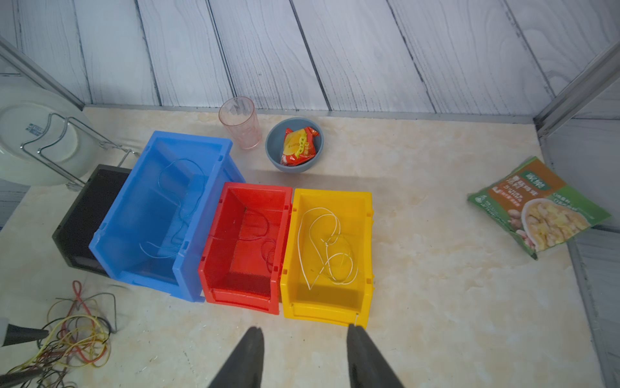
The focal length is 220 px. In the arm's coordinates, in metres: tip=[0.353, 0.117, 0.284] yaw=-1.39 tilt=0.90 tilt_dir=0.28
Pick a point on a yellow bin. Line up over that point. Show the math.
Yellow bin: at (322, 312)
Where the gripper would land: (328, 320)
Error right in the picture: about -0.008 m
Error up in the picture: about 0.009 m
Picture right, in the arm's axes = (cos(yaw), sin(yaw)) = (cos(-1.39), sin(-1.39)) = (0.180, -0.984)
Picture up, in the arm's axes = (-sin(yaw), cos(yaw)) = (0.984, 0.180)
Move = error right * picture right + error up * picture up = -0.008 * (0.180, -0.984) + 0.009 * (0.984, 0.180) = (0.007, 0.009) m
Target = tip + move = (0.353, 0.117) + (0.007, 0.009) = (0.360, 0.126) m
Distance to move = sqrt(0.007^2 + 0.009^2) = 0.011 m
Lined up before moving (within 0.02 m)? 0.011 < 0.02, so yes
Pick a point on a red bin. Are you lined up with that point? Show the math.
Red bin: at (241, 298)
Where the gripper would land: (328, 320)
Error right in the picture: about -0.129 m
Error up in the picture: about 0.026 m
Picture right, in the arm's axes = (cos(yaw), sin(yaw)) = (cos(-1.39), sin(-1.39)) = (0.180, -0.984)
Picture up, in the arm's axes = (-sin(yaw), cos(yaw)) = (0.984, 0.180)
Move = error right * picture right + error up * picture up = -0.129 * (0.180, -0.984) + 0.026 * (0.984, 0.180) = (0.002, 0.132) m
Target = tip + move = (0.353, 0.117) + (0.002, 0.132) = (0.355, 0.249) m
Distance to move = sqrt(0.002^2 + 0.132^2) = 0.132 m
Lined up (within 0.02 m)? 0.132 >= 0.02, so no
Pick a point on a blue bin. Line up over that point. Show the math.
Blue bin: at (147, 278)
Where the gripper would land: (328, 320)
Error right in the picture: about -0.281 m
Error up in the picture: about 0.052 m
Picture right, in the arm's axes = (cos(yaw), sin(yaw)) = (cos(-1.39), sin(-1.39)) = (0.180, -0.984)
Picture up, in the arm's axes = (-sin(yaw), cos(yaw)) = (0.984, 0.180)
Move = error right * picture right + error up * picture up = -0.281 * (0.180, -0.984) + 0.052 * (0.984, 0.180) = (0.001, 0.286) m
Target = tip + move = (0.353, 0.117) + (0.001, 0.286) = (0.354, 0.403) m
Distance to move = sqrt(0.001^2 + 0.286^2) = 0.286 m
Lined up before moving (within 0.02 m)? 0.286 >= 0.02, so no
